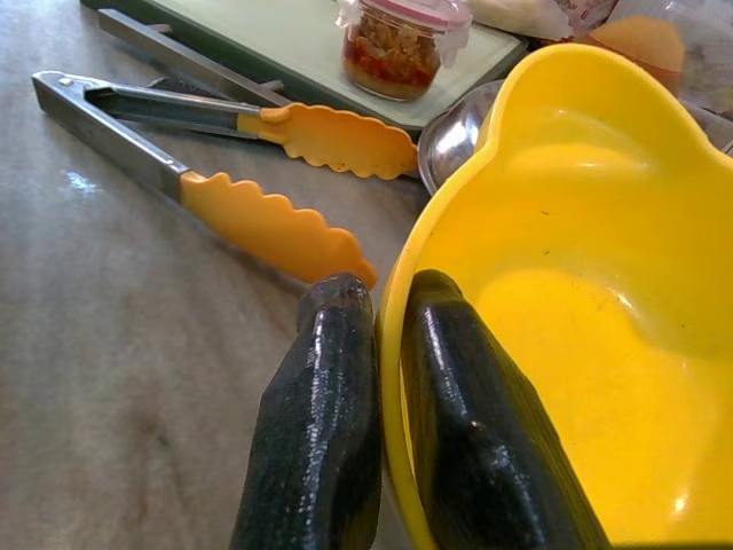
Input: How far away does pixel x=685, y=52 sit from the point where this was shot?
a: 0.148 m
b: 0.297 m
Output: b
Input: Depth reading at the yellow bowl at x=573, y=285?
a: 0.158 m
b: 0.325 m
Output: a
Input: Is distance camera to pixel x=72, y=523 smaller than 0.2 m?
a: Yes
b: No
Output: a
Input: Can you estimate how far pixel x=47, y=240 is from the yellow bowl at x=573, y=285?
a: 0.417 m
b: 0.276 m
c: 0.182 m
d: 0.120 m
Output: c
